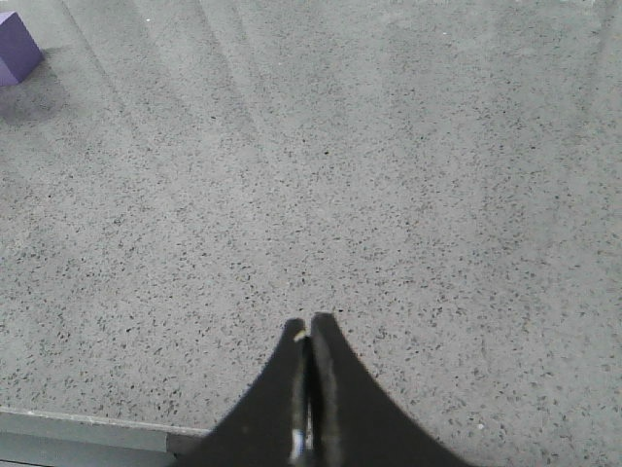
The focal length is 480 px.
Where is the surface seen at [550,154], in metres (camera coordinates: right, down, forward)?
(0.167, -0.047, 0.331)

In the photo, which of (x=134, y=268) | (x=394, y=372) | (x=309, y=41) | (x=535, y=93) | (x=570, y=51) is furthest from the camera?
(x=309, y=41)

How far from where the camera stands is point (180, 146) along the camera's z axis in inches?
16.44

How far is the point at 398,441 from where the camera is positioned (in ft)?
0.216

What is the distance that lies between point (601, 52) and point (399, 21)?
0.189 m

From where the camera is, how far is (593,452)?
0.207 meters

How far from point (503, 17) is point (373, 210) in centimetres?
27.5

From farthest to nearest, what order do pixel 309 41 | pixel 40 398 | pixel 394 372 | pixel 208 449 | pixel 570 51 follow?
1. pixel 309 41
2. pixel 570 51
3. pixel 40 398
4. pixel 394 372
5. pixel 208 449

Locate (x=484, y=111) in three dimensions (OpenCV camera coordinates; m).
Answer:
(0.138, -0.086, 0.376)

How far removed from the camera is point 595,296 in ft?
0.838

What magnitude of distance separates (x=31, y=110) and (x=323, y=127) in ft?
1.074

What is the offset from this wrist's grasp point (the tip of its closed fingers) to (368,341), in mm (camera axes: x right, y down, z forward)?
(30, 33, 145)

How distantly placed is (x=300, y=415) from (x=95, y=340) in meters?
0.257

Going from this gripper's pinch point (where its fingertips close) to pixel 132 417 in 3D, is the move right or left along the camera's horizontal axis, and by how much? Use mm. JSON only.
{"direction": "left", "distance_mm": 96}

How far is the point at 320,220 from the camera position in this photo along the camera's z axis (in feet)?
1.079

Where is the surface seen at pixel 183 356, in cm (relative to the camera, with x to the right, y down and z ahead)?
(-7.2, 7.7, 27.6)

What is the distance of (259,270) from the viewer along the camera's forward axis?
30.9 centimetres

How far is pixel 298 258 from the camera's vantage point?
0.310 m

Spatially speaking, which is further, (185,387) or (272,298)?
(272,298)

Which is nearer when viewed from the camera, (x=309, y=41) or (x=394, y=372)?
(x=394, y=372)

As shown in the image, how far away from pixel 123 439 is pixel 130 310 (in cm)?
8.1

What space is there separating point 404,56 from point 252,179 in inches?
7.75

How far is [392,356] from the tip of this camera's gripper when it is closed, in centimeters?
14.8

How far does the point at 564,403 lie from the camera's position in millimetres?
223

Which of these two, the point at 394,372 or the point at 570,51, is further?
the point at 570,51

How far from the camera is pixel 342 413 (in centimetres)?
7.3

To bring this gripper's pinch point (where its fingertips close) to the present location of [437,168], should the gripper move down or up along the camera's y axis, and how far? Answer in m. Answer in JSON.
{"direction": "up", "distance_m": 0.070}
